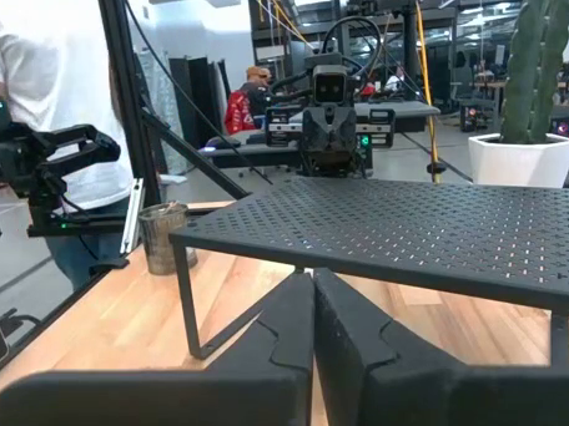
depth order the white shirt at x=41, y=65 vs the surface at x=187, y=283 - farther = The white shirt at x=41, y=65.
front-most of the surface at x=263, y=28, the surface at x=473, y=244 = The surface at x=473, y=244.
the surface at x=504, y=211 z distance from camera = 0.34m.
